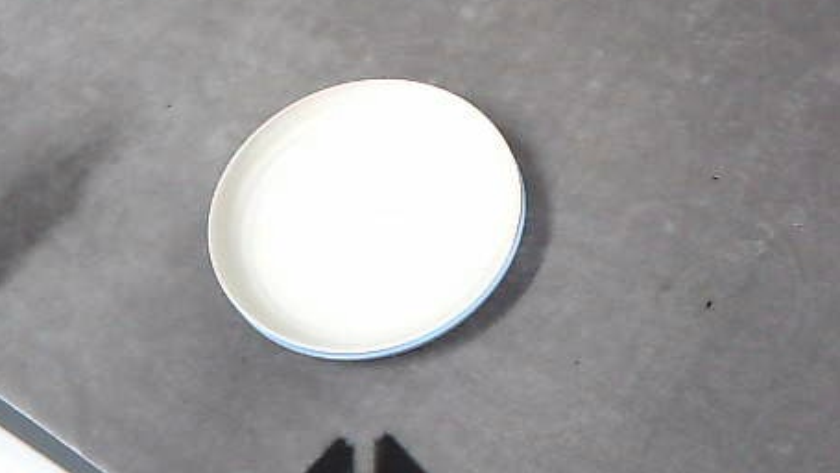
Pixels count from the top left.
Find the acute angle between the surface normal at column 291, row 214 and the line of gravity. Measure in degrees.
1 degree
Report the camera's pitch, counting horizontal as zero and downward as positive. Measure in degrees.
54 degrees
